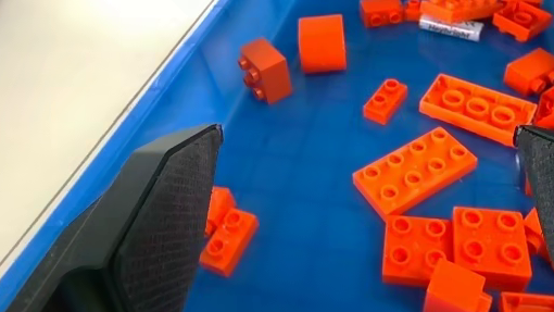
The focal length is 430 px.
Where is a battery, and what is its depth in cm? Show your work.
Location: (467, 30)
Endpoints: (420, 24), (480, 31)
Apparent size = √((480 − 420)² + (31 − 24)²) = 60 px
Physical size ≈ 4.3 cm
Depth = focal length × physical size / apparent size = 430 × 4.3 / 60 = 30.8 cm
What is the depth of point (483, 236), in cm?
18.2
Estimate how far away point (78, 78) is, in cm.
32.9
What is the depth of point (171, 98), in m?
0.22
